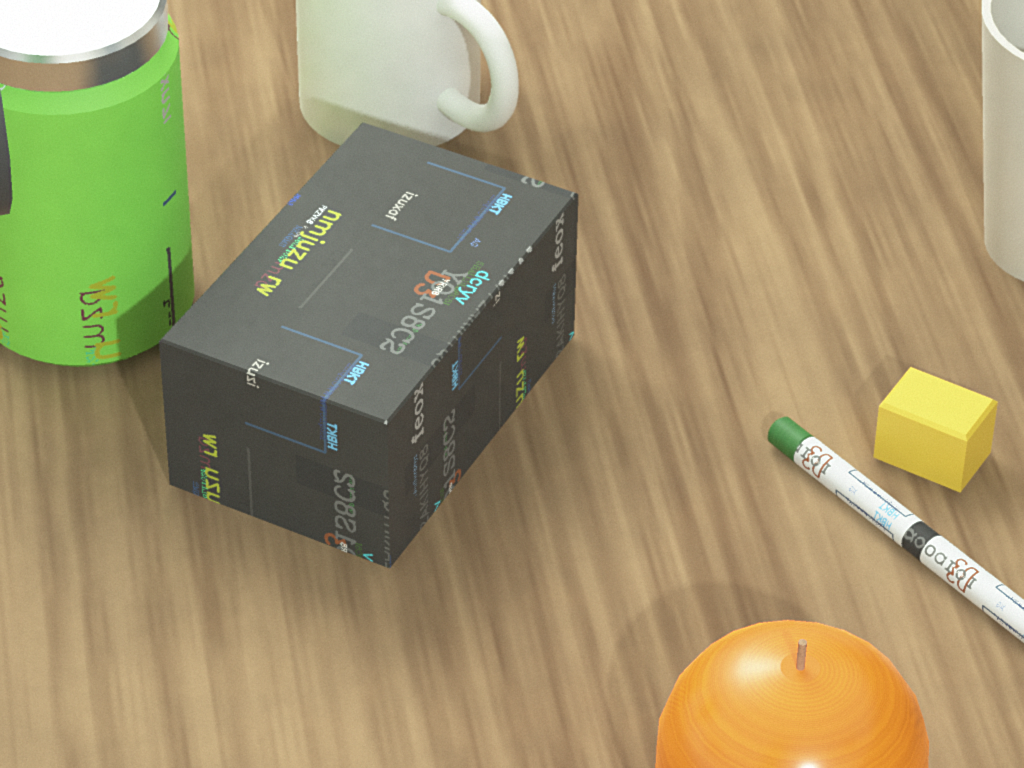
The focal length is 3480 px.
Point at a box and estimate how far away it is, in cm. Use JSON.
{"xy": [370, 342], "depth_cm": 110.2}
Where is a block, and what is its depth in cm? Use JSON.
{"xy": [935, 429], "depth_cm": 113.4}
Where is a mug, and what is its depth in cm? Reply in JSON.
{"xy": [402, 67], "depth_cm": 125.5}
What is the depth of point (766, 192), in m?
1.265
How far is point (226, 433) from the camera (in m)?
1.114
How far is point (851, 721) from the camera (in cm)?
97.6
